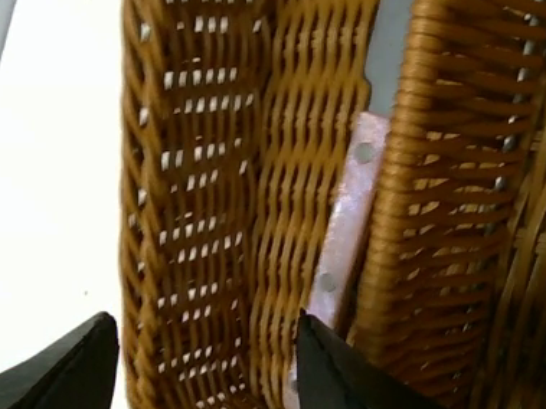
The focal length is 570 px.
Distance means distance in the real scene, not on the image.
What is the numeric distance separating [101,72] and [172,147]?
5.43 inches

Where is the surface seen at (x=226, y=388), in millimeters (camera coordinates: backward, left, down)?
(-229, 19, 77)

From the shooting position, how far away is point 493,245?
16.0cm

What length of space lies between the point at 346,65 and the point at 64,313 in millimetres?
280

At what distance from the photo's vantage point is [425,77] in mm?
120

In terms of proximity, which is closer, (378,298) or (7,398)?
(7,398)

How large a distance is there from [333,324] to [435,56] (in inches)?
4.08

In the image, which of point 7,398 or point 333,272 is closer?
point 7,398

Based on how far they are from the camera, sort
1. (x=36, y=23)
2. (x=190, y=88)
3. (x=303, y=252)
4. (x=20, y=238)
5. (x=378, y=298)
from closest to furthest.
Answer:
1. (x=378, y=298)
2. (x=190, y=88)
3. (x=303, y=252)
4. (x=36, y=23)
5. (x=20, y=238)

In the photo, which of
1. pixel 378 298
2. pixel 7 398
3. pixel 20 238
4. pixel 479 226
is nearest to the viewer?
pixel 7 398

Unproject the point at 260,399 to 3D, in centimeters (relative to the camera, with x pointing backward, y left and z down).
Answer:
(-23.3, 0.5, 8.3)

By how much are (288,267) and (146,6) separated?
0.105m

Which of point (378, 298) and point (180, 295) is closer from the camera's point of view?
point (378, 298)

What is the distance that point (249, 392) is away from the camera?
0.234 metres

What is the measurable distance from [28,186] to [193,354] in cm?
23.4

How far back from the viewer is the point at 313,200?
209 mm

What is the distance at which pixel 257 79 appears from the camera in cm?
21.1

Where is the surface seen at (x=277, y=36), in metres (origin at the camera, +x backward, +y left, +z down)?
(-0.208, -0.001, -0.059)

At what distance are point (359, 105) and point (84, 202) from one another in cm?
20.7

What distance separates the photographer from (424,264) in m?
0.140

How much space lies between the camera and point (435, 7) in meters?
0.116

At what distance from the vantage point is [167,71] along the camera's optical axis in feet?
0.615

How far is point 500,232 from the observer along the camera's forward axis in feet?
0.525
